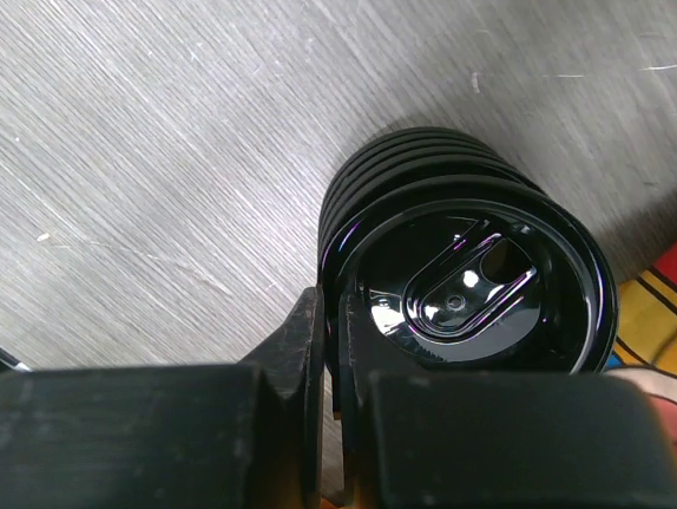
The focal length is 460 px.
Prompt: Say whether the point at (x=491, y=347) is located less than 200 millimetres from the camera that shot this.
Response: yes

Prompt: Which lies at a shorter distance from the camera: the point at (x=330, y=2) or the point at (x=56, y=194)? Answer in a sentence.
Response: In the depth comparison of the point at (x=330, y=2) and the point at (x=56, y=194), the closer one is the point at (x=330, y=2).

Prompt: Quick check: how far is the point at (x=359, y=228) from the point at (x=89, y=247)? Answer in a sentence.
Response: The vector from the point at (x=359, y=228) to the point at (x=89, y=247) has a length of 181 millimetres.

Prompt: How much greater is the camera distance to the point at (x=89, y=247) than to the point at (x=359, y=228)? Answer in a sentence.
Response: Relative to the camera, the point at (x=89, y=247) is deeper than the point at (x=359, y=228) by 113 millimetres.

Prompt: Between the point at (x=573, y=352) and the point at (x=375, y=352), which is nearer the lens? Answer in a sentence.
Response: Of the point at (x=375, y=352) and the point at (x=573, y=352), the lower depth value goes to the point at (x=375, y=352).

